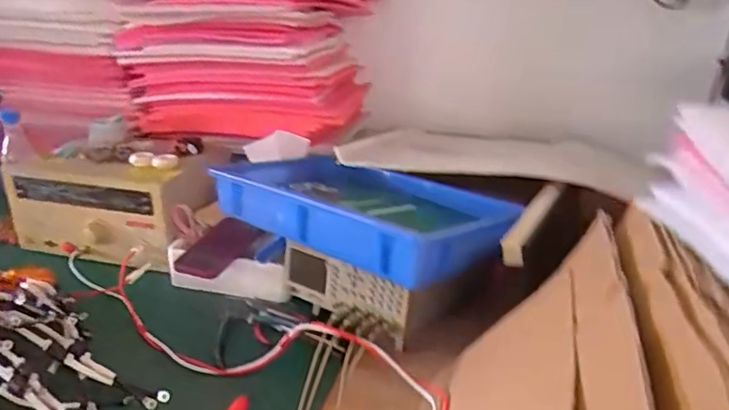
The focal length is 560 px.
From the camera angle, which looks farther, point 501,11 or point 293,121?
point 501,11

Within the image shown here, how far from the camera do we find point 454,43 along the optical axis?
1372 mm

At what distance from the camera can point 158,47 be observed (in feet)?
3.739

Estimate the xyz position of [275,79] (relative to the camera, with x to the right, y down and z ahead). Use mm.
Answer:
(-178, -250, 1119)

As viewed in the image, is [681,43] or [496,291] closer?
[496,291]

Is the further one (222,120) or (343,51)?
(343,51)

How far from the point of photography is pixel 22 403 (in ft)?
2.063

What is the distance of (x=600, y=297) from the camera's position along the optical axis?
1.692ft

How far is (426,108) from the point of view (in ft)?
4.872

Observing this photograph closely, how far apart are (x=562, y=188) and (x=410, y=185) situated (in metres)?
0.250

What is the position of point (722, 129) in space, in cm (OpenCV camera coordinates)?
(38.8, -8.1, 60.7)

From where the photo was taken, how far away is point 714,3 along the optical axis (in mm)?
1102

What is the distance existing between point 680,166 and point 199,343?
27.99 inches

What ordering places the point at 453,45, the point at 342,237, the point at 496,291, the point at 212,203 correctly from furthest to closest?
the point at 453,45
the point at 212,203
the point at 496,291
the point at 342,237

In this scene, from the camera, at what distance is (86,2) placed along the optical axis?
3.824ft

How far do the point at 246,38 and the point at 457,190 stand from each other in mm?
522

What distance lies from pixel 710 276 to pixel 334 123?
778mm

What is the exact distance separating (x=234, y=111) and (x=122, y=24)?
0.291 metres

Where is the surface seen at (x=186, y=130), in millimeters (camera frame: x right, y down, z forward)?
(-372, -155, 1164)

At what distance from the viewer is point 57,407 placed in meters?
0.635

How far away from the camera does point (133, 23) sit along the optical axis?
113.7 cm

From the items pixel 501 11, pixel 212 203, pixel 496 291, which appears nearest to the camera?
pixel 496 291

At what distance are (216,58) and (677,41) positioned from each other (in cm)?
93.4
